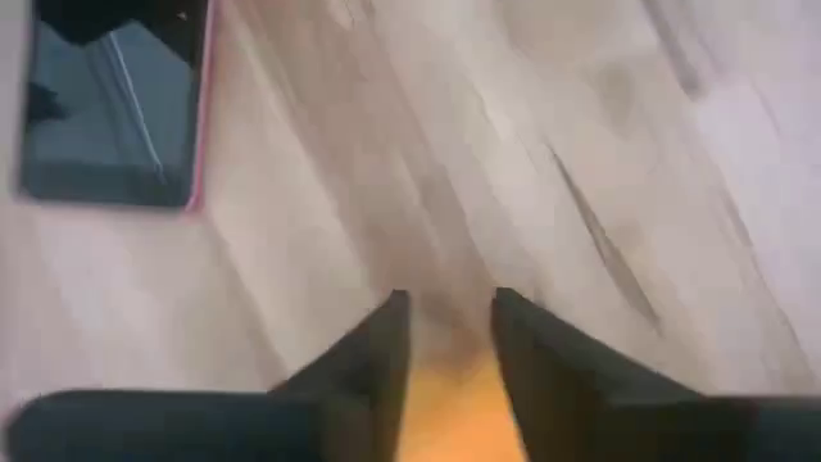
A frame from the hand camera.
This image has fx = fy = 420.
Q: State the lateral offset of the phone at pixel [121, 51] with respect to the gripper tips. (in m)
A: left by 0.140 metres
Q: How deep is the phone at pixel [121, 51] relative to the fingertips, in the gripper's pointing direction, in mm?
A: 104 millimetres
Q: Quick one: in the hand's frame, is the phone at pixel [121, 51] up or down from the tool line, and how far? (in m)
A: up by 0.066 metres
